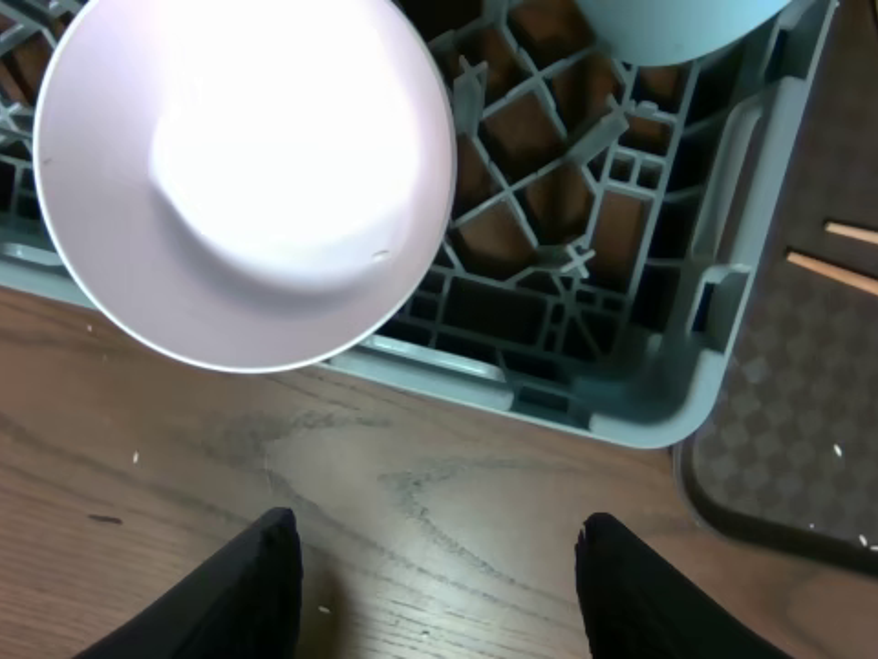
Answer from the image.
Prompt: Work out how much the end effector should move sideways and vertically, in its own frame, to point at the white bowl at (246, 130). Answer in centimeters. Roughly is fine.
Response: left: 6, then up: 5

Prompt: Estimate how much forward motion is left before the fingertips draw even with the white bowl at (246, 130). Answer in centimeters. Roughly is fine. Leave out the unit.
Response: 13

